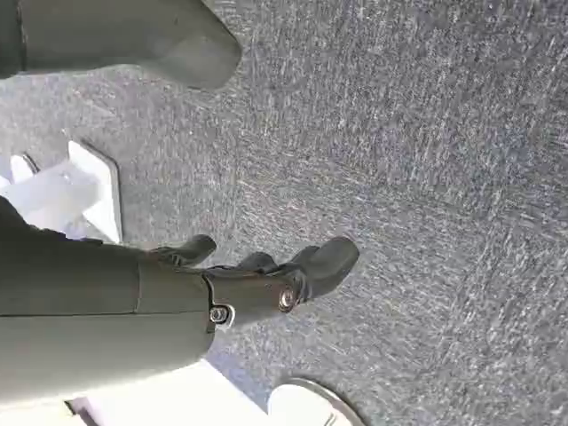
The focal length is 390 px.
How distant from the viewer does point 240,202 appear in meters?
0.852

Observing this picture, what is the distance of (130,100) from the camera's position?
977 mm

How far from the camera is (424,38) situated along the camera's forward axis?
1.748 feet

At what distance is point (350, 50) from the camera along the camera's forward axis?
0.597m

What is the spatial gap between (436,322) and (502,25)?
1.484 ft

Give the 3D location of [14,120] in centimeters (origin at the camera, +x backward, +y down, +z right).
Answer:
(-150.8, -39.0, -112.9)

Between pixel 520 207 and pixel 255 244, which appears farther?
pixel 255 244

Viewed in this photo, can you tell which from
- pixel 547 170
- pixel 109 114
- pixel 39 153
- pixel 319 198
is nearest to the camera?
pixel 547 170

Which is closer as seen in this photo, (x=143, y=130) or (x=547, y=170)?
(x=547, y=170)

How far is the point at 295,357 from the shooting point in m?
0.918

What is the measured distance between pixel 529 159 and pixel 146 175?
87.5 centimetres

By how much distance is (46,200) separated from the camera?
1.062m

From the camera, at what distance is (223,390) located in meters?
1.174

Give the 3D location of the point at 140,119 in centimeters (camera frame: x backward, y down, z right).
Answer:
(-97.5, -24.5, -37.5)

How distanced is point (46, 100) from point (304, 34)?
3.538 ft

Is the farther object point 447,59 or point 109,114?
point 109,114

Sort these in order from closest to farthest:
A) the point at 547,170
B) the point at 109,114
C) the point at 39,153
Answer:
the point at 547,170 → the point at 109,114 → the point at 39,153

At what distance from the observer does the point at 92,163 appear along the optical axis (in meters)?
1.161

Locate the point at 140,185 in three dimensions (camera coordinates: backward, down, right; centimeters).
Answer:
(-108.3, -7.8, -41.7)

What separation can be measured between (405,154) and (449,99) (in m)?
0.099

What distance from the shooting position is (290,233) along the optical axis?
0.795m

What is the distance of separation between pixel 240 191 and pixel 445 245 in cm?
42.1

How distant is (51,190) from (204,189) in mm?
540
